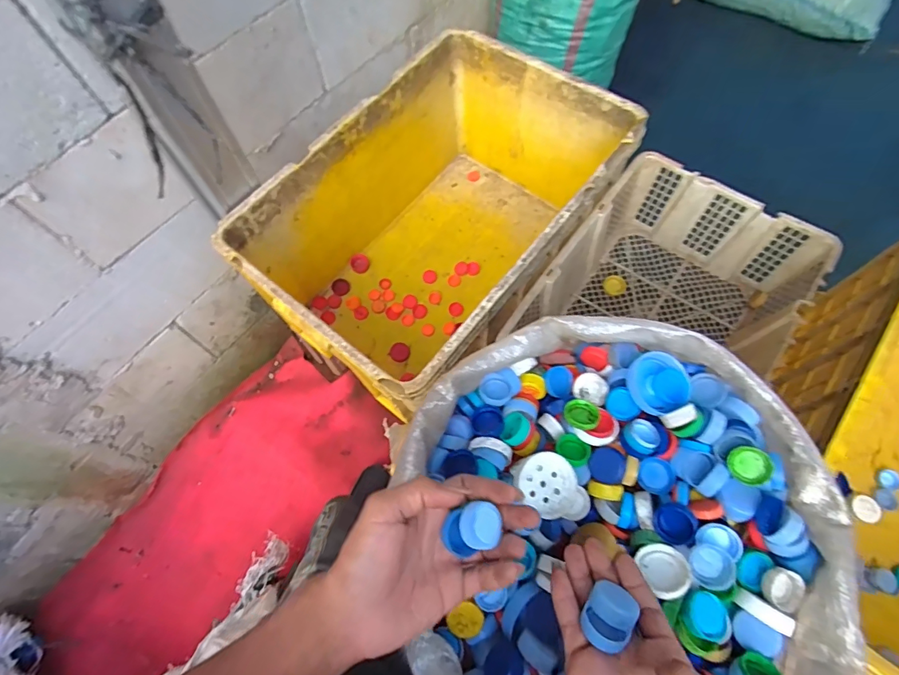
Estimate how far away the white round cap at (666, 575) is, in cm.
36.5
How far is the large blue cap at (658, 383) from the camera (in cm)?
43.3
